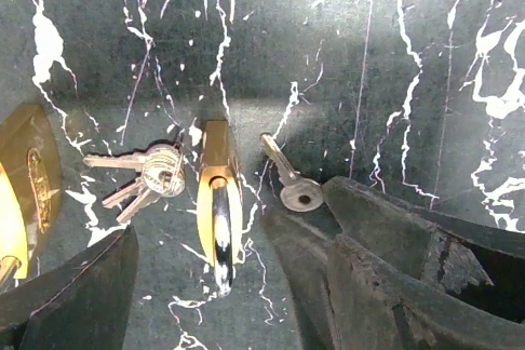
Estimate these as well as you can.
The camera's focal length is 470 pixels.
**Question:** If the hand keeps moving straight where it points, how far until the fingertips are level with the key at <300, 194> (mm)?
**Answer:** 54 mm along the approach axis.

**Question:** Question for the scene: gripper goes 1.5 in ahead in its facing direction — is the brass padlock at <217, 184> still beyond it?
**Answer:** no

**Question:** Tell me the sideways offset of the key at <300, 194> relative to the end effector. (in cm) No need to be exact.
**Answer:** I'd say 3 cm to the right.

